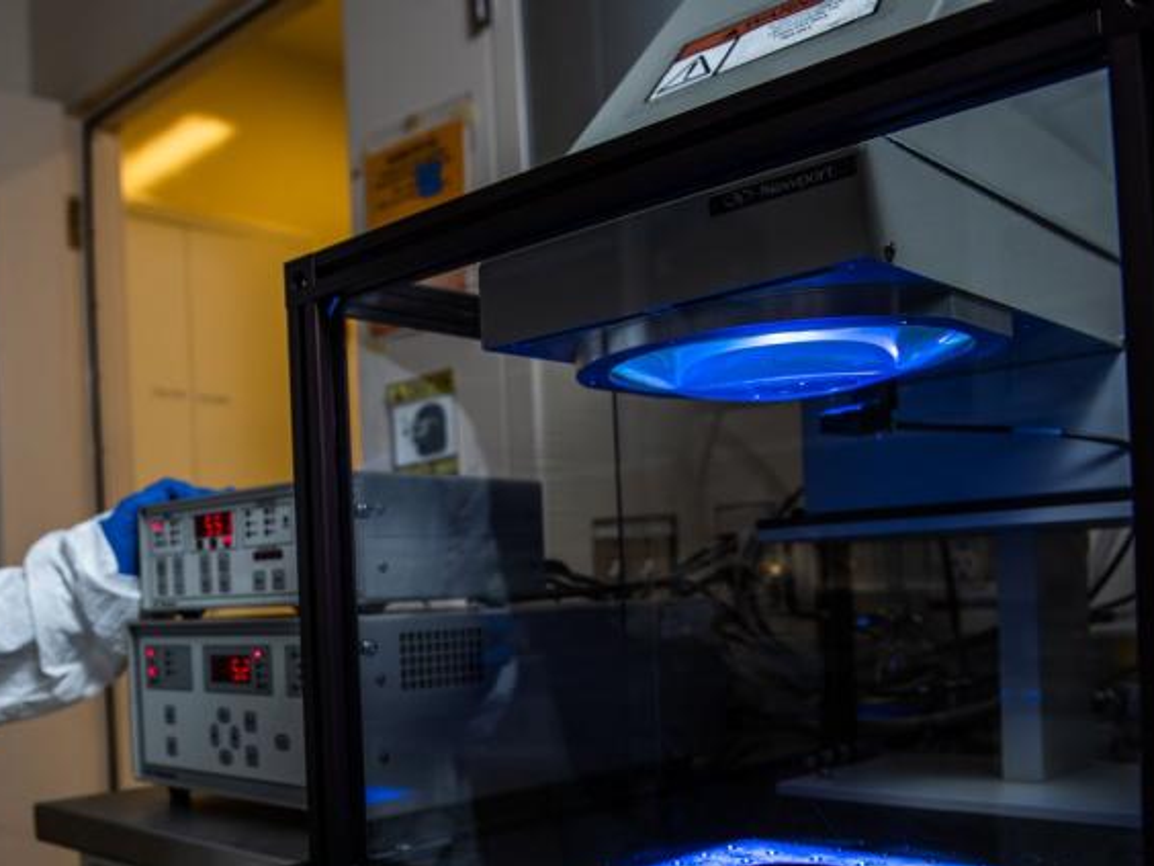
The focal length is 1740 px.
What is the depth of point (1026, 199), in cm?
100.2
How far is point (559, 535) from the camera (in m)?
1.428
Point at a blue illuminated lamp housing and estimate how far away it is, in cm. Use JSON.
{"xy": [796, 340], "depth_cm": 102.7}
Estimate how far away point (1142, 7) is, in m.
0.771
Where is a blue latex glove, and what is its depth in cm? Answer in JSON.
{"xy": [129, 518], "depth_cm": 141.5}
